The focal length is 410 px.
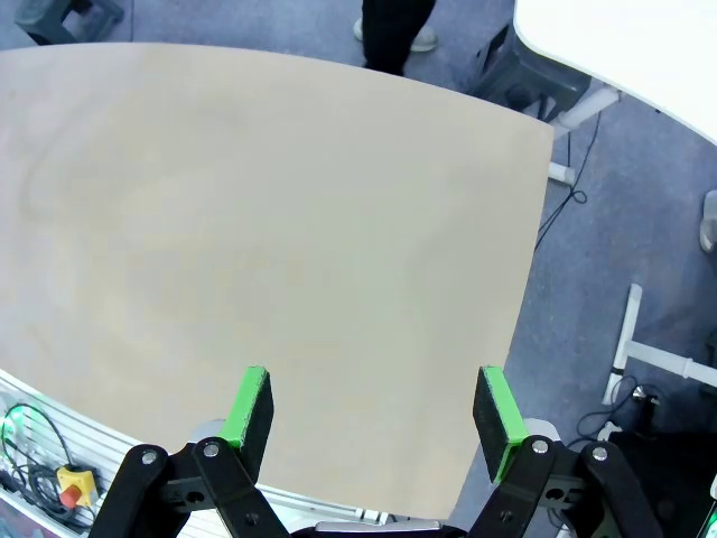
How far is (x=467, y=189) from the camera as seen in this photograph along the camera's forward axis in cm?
51.2

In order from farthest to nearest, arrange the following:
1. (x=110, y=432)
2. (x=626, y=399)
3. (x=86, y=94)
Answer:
(x=626, y=399)
(x=110, y=432)
(x=86, y=94)

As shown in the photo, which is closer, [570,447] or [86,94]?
[86,94]

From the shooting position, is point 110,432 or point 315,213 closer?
point 315,213

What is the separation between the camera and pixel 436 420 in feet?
1.710

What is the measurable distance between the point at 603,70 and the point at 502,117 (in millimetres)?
230

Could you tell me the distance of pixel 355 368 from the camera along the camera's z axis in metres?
0.519

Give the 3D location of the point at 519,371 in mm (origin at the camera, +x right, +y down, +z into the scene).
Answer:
(601, 354, 1431)

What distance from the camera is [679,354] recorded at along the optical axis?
56.31 inches

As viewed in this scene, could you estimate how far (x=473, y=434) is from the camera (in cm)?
52.2

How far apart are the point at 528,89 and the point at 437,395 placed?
96.1 cm

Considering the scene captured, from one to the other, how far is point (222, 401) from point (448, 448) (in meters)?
0.319

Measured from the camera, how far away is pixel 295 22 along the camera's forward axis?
4.504 feet

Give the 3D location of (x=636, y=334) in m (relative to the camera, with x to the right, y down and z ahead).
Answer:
(1.167, 0.239, 1.429)

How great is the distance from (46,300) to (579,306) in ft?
5.364

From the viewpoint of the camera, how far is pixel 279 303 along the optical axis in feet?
1.691

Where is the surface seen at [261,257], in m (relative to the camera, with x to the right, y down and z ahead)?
(-0.127, -0.026, 0.513)

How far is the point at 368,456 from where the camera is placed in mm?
522

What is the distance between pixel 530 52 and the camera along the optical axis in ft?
3.091

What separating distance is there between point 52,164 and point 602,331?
1.781 m

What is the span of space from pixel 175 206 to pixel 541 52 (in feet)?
1.949

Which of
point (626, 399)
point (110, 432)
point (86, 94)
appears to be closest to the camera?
point (86, 94)
